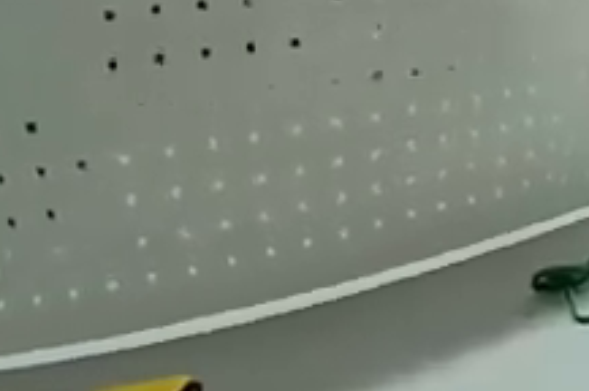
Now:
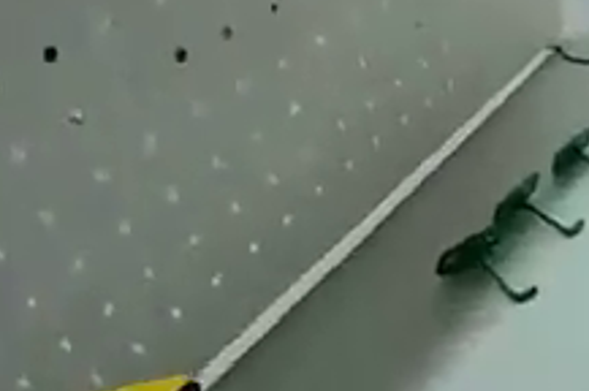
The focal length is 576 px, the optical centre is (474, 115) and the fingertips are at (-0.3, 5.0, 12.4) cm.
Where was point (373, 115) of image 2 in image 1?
[501, 170]
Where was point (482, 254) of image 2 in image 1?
[567, 285]
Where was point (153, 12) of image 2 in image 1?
[367, 40]
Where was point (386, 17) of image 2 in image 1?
[535, 100]
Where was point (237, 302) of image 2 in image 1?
[353, 257]
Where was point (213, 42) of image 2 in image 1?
[403, 74]
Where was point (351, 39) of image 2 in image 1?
[500, 106]
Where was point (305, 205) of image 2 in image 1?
[428, 210]
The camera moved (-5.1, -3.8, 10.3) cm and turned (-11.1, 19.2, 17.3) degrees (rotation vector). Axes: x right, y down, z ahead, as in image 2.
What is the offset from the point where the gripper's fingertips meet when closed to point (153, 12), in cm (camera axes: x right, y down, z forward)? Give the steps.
In image 1: (367, 40)
Lens distortion: too large to triangulate
Depth: about 19.2 cm
Right of the camera: about -12.2 cm
Down from the camera: about -3.9 cm
From the fingertips = (right, down, depth) - fingertips = (-12.2, -3.9, 19.2) - (-0.3, 5.0, 12.4) = (-11.9, -8.9, 6.8) cm
If I closed now, would that point be between the fingertips? no
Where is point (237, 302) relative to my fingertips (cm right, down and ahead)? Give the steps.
In image 1: (353, 257)
Lens distortion: too large to triangulate
Depth: about 25.8 cm
Right of the camera: about -11.7 cm
Down from the camera: about 9.3 cm
From the fingertips = (right, down, depth) - fingertips = (-11.7, 9.3, 25.8) - (-0.3, 5.0, 12.4) = (-11.4, 4.3, 13.4) cm
If I closed now, would that point be between the fingertips? no
